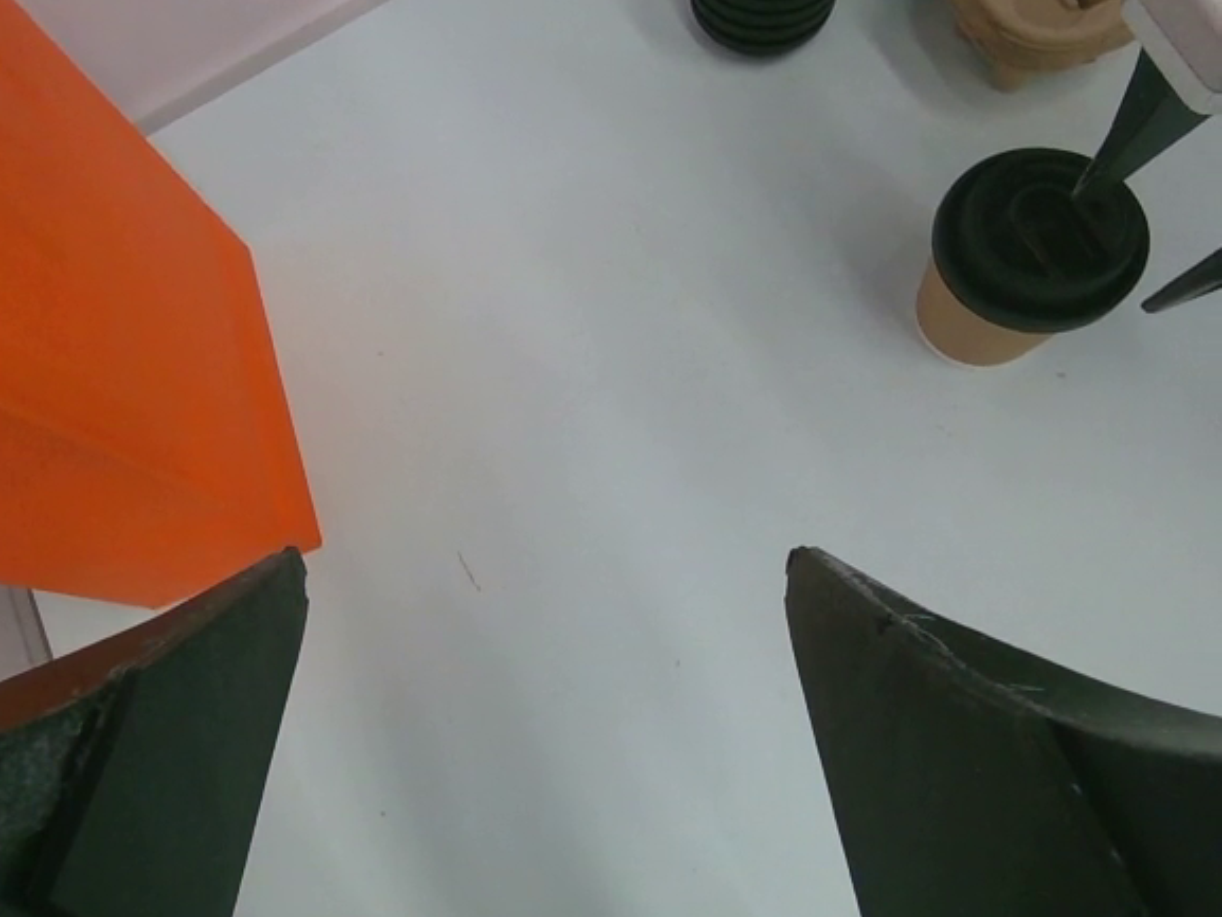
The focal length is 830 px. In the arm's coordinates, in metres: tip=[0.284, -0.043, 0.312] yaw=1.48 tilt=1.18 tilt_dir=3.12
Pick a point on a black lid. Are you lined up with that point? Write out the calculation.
Black lid: at (1036, 259)
Going straight down, the gripper lands at: (643, 663)
Offset right in the image ≈ 0.183 m
Offset up in the image ≈ 0.162 m
Image right, in the arm's axes = (cos(yaw), sin(yaw)) = (cos(1.48), sin(1.48)) = (0.091, 0.996)
Image up, in the arm's axes = (-sin(yaw), cos(yaw)) = (-0.996, 0.091)
Move = offset right × image right + offset up × image up = 0.183 × (0.091, 0.996) + 0.162 × (-0.996, 0.091) = (-0.145, 0.197) m
New position = tip + move = (0.284, -0.043) + (-0.145, 0.197) = (0.139, 0.154) m
Distance to move = √((-0.145)² + 0.197²) = 0.245 m
Lined up (within 0.02 m)? 0.245 ≥ 0.02, so no
